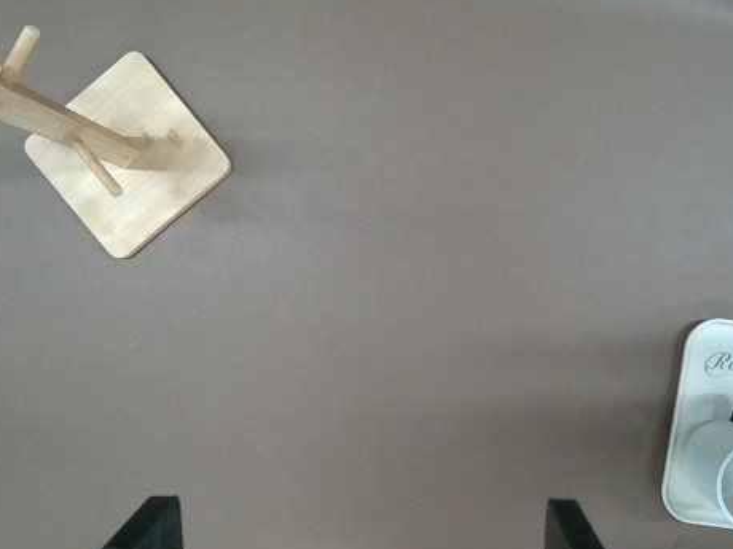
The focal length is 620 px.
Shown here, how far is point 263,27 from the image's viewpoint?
0.665m

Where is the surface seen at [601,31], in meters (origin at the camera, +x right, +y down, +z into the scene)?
(0.247, -0.256, 0.642)

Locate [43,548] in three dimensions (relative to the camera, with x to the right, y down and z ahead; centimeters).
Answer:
(-35.1, 29.9, 67.7)

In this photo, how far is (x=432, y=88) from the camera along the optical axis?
0.654 m

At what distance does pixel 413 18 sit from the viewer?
655 mm

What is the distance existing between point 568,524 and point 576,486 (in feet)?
1.874

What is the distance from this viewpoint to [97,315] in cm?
67.5

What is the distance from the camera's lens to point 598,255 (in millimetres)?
643

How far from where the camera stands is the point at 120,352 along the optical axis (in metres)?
0.673

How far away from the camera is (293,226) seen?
663mm

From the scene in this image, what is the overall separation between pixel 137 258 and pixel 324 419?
263 millimetres

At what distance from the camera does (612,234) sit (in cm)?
64.2

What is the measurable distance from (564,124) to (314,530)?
510 millimetres

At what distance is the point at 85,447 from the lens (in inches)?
26.57

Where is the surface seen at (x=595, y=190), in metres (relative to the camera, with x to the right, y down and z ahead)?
(0.242, -0.089, 0.643)

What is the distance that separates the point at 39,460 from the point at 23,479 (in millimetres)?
28

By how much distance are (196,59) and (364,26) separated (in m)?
0.180

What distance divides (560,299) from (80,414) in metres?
0.529
